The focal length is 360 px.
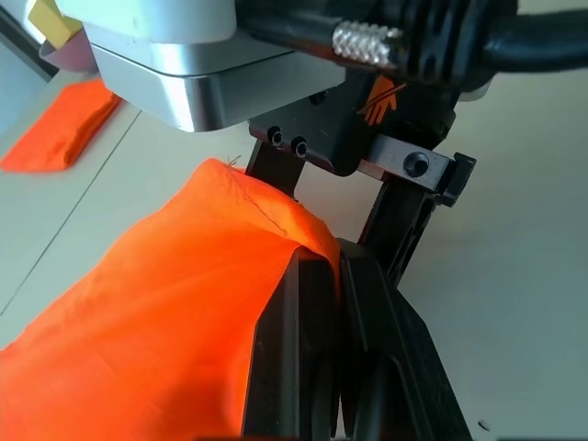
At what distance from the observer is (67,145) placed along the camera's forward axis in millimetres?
382

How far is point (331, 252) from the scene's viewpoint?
0.086 m

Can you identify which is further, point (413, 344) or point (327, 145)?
point (327, 145)

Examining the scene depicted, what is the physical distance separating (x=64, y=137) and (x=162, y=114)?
416 mm

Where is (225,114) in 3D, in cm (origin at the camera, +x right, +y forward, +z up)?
(-1.2, 6.4, 1.9)

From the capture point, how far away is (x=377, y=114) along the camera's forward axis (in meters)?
0.097

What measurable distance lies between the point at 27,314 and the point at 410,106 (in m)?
0.299

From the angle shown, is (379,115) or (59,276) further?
(59,276)

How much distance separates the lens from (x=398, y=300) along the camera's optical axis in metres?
0.069

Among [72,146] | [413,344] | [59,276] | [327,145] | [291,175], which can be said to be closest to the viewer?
[413,344]

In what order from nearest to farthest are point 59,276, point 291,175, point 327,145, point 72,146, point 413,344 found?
point 413,344, point 327,145, point 291,175, point 59,276, point 72,146

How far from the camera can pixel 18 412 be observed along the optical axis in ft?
0.594

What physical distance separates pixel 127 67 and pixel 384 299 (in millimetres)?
66

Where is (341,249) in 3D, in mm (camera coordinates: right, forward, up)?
(12, 88, -6)

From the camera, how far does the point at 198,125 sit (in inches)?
2.53

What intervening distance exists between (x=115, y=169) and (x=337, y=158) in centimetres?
29.0

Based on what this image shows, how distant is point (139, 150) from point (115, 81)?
0.891ft

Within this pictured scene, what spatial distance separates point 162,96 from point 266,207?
0.050 metres

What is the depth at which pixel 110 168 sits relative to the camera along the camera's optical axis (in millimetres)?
333

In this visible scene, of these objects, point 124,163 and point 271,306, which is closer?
point 271,306

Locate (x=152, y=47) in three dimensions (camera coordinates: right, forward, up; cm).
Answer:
(-2.3, 5.9, 2.9)

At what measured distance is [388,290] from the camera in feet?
0.231

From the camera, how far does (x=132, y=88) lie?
7.2 centimetres
